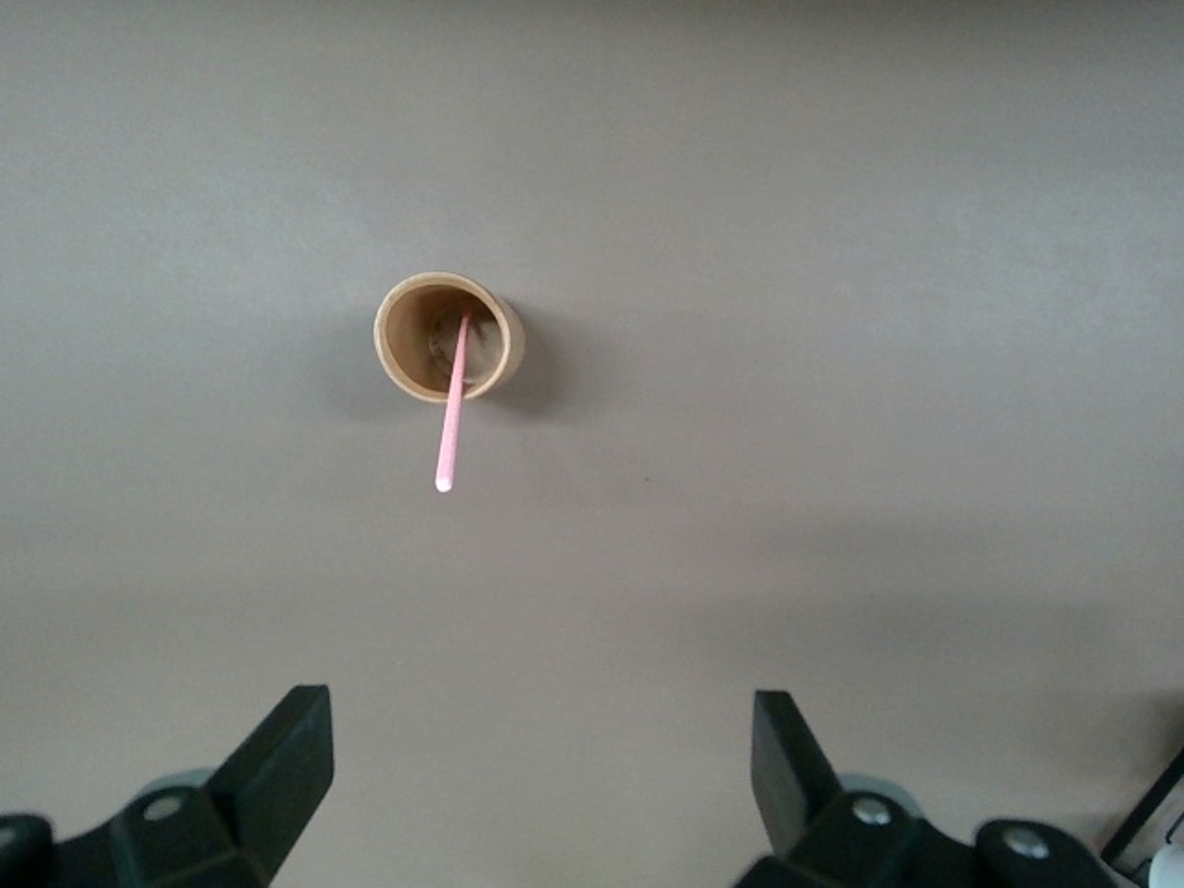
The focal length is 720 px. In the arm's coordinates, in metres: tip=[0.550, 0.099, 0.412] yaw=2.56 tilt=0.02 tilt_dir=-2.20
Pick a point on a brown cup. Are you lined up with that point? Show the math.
Brown cup: at (417, 324)
Spot straight below the gripper: (578, 473)
Offset right in the picture ≈ -0.108 m
Offset up in the picture ≈ 0.113 m
Picture right, in the arm's axes = (cos(yaw), sin(yaw)) = (cos(2.56), sin(2.56)) = (-0.836, 0.549)
Picture up, in the arm's axes = (-sin(yaw), cos(yaw)) = (-0.549, -0.836)
Move = offset right * picture right + offset up * picture up = -0.108 * (-0.836, 0.549) + 0.113 * (-0.549, -0.836) = (0.028, -0.154) m
New position = tip + move = (0.550, 0.099) + (0.028, -0.154) = (0.578, -0.055) m
Length of the move = sqrt(0.028^2 + (-0.154)^2) = 0.157 m
Lined up (within 0.02 m)? 0.157 >= 0.02, so no
